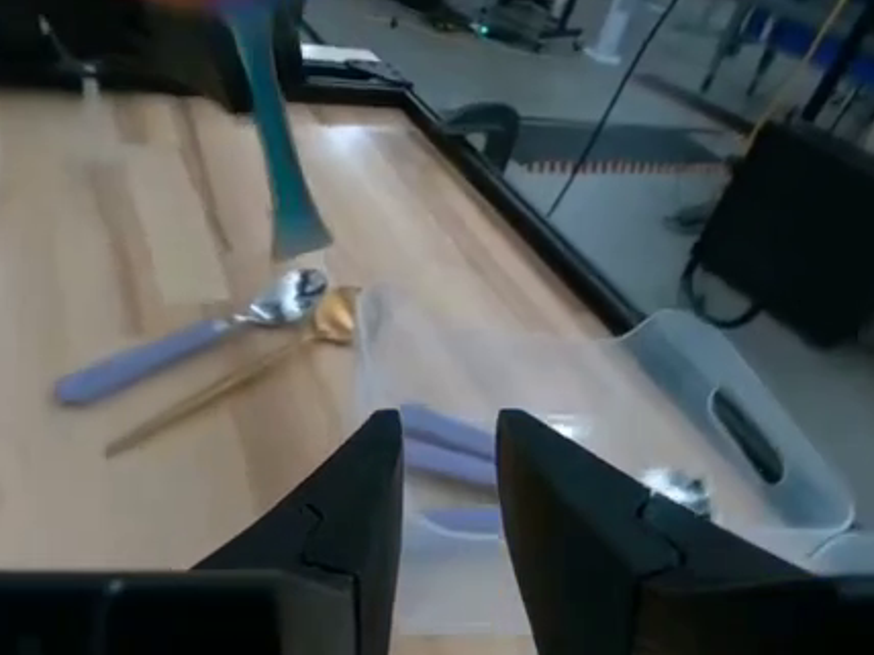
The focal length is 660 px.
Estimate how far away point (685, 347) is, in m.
0.350
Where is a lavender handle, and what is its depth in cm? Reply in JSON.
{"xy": [433, 429], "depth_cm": 33.9}
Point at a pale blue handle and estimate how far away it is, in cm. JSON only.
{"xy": [99, 380], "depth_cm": 31.8}
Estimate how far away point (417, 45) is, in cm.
373.0
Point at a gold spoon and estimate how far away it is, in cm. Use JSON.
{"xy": [333, 315], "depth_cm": 39.2}
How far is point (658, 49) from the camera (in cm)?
449.0
